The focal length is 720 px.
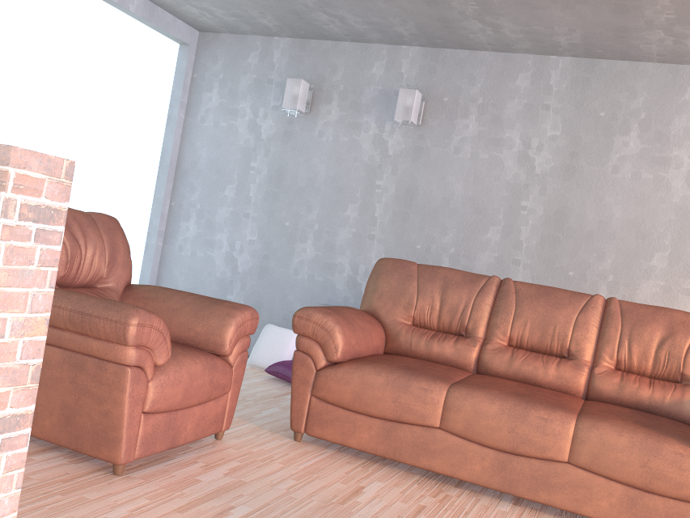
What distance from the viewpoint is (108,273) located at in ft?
10.8

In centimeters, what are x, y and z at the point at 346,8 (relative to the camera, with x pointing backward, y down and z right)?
(-462, -160, 1)

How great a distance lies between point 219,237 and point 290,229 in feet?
2.04

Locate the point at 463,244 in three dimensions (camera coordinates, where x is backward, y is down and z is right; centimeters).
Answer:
(-495, -10, 82)

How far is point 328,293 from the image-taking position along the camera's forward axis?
5.30 m

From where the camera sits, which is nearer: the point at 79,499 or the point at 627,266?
the point at 79,499

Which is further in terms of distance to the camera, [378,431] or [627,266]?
[627,266]

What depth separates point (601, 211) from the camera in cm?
463

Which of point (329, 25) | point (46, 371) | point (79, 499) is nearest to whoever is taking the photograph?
point (79, 499)

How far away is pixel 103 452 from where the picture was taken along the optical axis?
2583mm

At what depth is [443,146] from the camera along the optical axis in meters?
5.04

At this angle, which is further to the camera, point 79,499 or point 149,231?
point 149,231

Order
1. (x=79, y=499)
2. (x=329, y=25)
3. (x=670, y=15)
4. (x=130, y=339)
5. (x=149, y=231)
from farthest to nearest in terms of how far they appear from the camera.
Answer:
(x=149, y=231) → (x=329, y=25) → (x=670, y=15) → (x=130, y=339) → (x=79, y=499)

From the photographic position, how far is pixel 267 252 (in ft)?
18.1

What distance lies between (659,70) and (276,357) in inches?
124

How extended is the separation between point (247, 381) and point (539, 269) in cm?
205

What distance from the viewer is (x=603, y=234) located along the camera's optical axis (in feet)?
15.1

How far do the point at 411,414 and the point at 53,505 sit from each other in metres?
1.55

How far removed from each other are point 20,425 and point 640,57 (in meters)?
4.15

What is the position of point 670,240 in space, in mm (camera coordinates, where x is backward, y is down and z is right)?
(-4465, -113, 2029)

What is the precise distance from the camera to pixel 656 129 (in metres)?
4.53

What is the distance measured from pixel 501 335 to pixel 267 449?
4.51ft

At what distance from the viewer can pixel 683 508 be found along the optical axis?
2.80m
